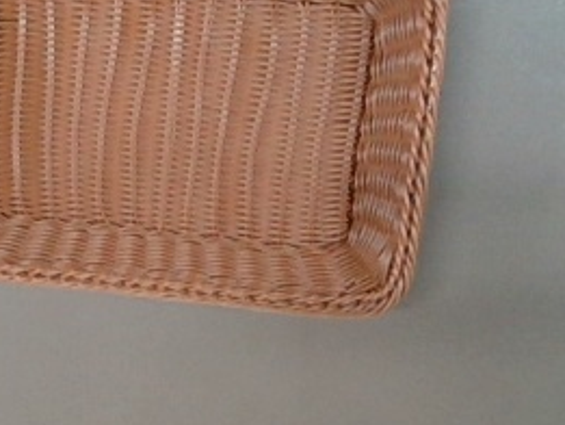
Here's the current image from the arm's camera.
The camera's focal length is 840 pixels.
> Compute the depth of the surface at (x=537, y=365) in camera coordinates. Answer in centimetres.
65.4
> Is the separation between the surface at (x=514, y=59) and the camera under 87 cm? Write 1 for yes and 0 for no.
1
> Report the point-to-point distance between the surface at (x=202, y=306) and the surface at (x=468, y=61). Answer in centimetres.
26.0
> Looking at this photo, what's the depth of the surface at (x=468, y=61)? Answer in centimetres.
61.7
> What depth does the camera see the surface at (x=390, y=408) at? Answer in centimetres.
64.9
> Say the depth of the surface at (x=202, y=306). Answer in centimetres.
62.5
